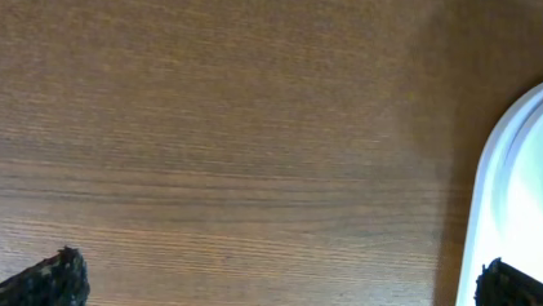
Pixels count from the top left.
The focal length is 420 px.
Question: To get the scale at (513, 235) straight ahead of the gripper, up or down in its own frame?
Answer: down

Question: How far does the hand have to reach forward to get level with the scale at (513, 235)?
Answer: 5.3 inches

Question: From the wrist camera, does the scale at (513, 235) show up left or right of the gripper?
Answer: right

